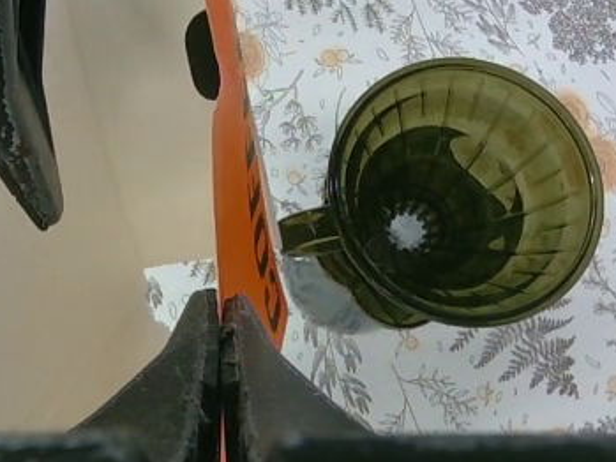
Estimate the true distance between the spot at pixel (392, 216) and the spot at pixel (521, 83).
The distance is about 92 mm.

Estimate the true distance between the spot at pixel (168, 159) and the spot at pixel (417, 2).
The distance is about 358 mm.

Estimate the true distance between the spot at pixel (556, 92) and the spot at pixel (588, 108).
The distance is about 26 mm.

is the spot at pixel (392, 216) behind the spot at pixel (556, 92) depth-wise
No

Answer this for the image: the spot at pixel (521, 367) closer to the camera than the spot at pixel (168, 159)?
No

